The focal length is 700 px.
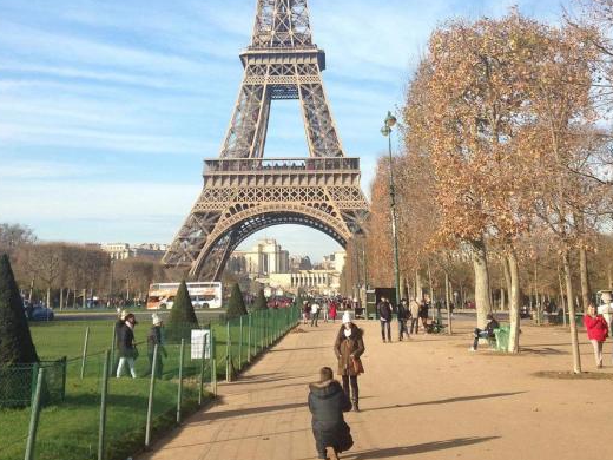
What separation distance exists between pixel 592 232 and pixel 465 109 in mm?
5907

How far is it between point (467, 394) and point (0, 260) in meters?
9.50

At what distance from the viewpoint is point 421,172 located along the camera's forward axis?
1212 inches

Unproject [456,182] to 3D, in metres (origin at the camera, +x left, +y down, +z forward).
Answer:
(-4.09, -1.30, 19.42)

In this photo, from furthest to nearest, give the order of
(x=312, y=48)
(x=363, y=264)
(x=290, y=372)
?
(x=312, y=48) → (x=363, y=264) → (x=290, y=372)

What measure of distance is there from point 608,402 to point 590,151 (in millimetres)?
4819

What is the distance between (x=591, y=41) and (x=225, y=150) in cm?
6635

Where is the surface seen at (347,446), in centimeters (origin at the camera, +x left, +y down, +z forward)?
(-50, 267, 867)

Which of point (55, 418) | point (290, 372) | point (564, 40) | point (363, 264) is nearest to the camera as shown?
point (55, 418)

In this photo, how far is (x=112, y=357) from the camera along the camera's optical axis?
17.7 metres

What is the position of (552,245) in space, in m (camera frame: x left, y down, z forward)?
(-6.01, 0.39, 17.60)

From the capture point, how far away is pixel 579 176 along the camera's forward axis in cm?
1451

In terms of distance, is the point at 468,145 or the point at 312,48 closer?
the point at 468,145

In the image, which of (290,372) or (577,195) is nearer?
(577,195)

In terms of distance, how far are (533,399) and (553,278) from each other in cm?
4502

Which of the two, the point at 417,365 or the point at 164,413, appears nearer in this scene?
the point at 164,413

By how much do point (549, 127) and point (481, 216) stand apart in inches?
152

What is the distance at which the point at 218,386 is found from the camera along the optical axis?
55.4 ft

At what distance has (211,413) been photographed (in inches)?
503

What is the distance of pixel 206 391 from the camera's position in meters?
15.5

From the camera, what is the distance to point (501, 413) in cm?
1190

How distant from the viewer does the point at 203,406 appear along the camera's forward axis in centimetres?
1361

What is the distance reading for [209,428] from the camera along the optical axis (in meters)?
11.1
